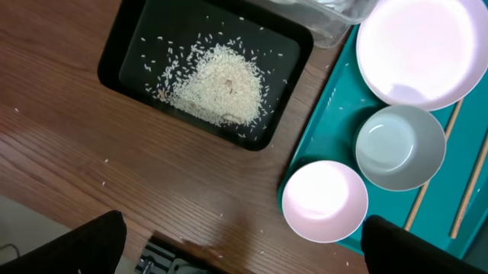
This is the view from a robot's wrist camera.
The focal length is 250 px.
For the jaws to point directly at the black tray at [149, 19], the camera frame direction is up.
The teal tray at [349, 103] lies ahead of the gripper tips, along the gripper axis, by 29.0 cm.
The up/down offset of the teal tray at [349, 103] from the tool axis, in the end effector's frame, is 4.5 cm down.
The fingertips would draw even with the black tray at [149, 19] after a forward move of 34.5 cm.
